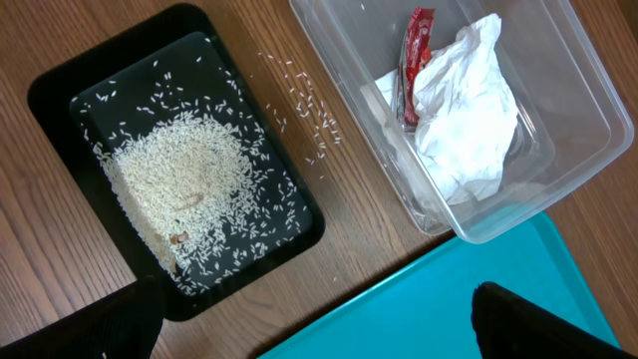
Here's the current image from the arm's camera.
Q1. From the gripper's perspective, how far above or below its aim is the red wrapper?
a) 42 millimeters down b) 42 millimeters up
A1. b)

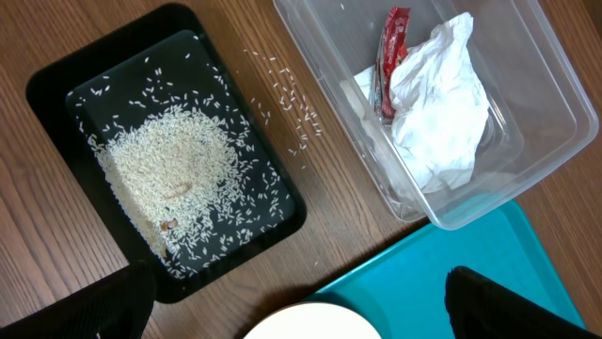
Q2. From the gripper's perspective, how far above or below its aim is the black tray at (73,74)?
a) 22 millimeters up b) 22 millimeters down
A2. a)

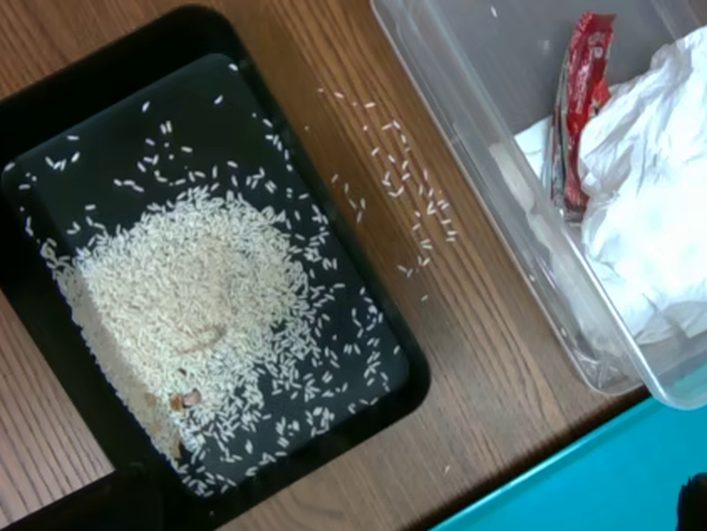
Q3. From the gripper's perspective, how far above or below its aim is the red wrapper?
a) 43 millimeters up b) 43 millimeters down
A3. a)

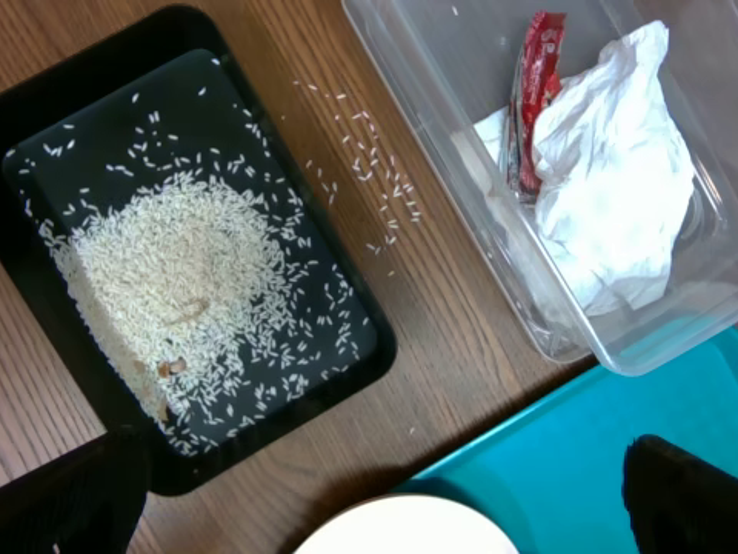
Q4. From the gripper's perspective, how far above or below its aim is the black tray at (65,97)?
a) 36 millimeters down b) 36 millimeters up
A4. b)

